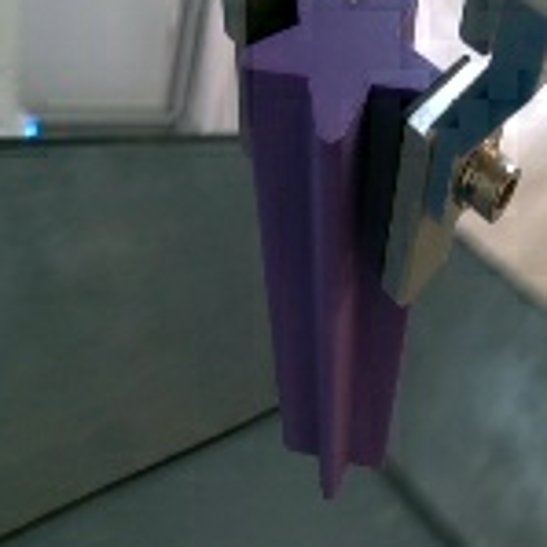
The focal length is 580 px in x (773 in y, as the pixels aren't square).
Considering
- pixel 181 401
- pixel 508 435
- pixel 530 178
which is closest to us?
pixel 181 401

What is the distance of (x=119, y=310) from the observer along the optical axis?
48.3 cm

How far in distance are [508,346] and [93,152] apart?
1.389ft

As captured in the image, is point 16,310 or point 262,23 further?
point 16,310

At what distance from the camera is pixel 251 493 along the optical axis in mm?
507

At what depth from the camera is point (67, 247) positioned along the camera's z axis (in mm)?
461

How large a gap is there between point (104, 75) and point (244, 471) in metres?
0.692

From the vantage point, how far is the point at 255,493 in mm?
508

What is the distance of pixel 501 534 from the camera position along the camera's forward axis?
0.515 meters

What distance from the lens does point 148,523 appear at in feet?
1.493

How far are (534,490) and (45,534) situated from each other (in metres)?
0.424

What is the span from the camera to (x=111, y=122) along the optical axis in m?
1.021

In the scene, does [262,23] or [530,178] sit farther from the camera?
[530,178]

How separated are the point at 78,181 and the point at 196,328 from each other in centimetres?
13.9

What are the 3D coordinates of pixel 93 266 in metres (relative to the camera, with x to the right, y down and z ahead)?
(-0.145, -0.004, 0.473)

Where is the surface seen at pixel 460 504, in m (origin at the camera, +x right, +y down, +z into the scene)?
(0.180, 0.167, 0.536)

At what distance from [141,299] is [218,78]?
606 millimetres

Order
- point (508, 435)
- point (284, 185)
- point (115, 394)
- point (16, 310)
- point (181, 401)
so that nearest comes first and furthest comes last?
point (284, 185), point (16, 310), point (115, 394), point (181, 401), point (508, 435)

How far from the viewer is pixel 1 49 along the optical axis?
0.570 m

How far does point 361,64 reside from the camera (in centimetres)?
12.8

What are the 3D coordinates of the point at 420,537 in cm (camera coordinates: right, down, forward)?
(13.9, 18.8, 53.0)

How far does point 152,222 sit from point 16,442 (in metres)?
0.176

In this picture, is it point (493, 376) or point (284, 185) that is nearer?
point (284, 185)
